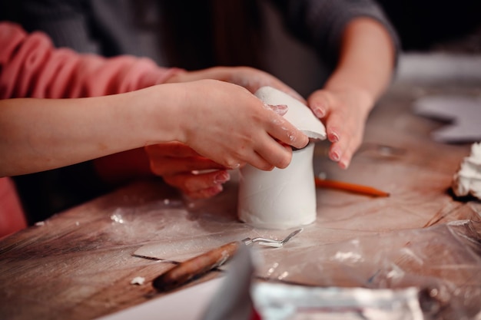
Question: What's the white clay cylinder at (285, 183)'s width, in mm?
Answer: 83 mm wide.

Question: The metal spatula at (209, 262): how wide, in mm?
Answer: Maybe 16 mm.

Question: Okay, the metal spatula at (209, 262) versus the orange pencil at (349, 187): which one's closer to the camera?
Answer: I'd say the metal spatula.

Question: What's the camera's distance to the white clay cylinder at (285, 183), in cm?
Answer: Depth: 84.5 cm.

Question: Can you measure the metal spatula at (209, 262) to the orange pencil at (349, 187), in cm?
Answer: I'd say 27.4 cm.

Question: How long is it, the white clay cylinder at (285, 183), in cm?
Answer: Looks like 14.6 cm.

